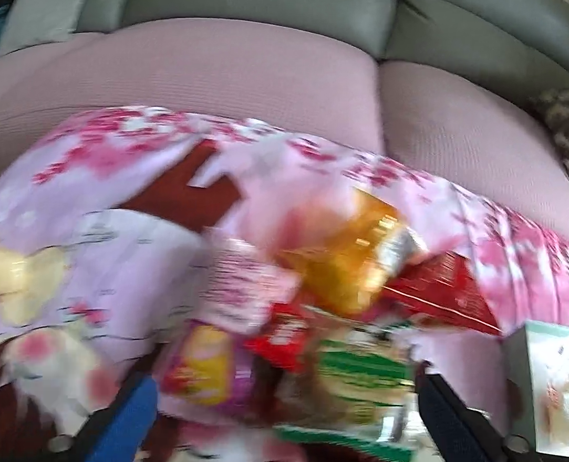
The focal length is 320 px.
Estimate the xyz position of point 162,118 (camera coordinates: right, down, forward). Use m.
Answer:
(-0.134, -0.130, 0.329)

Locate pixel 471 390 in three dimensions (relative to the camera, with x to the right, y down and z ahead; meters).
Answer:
(0.129, 0.103, 0.173)

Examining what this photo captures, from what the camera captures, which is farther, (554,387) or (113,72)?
(113,72)

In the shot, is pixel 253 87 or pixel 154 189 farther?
pixel 253 87

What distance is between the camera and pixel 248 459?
0.137m

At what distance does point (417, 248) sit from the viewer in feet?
0.675

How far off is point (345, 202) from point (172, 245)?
0.458 feet

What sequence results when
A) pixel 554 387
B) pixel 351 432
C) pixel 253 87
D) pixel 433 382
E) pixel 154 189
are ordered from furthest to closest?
pixel 253 87
pixel 154 189
pixel 554 387
pixel 351 432
pixel 433 382

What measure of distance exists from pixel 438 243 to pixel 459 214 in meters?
0.061

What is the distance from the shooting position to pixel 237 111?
1.222ft

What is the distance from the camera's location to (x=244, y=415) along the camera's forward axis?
5.41 inches

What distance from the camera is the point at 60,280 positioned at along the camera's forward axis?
176 millimetres

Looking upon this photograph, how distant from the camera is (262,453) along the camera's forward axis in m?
0.140

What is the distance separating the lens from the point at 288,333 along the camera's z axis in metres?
0.151

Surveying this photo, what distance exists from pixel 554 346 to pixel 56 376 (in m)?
0.344

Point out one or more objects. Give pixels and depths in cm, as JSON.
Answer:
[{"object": "orange pack", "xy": [350, 256], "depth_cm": 18.3}, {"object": "green-labelled cracker pack", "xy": [360, 382], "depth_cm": 13.2}, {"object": "red bag", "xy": [439, 293], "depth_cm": 17.1}, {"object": "yellow-pink packet", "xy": [203, 366], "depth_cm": 13.8}]

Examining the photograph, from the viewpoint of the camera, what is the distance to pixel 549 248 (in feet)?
0.937

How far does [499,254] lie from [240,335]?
259mm
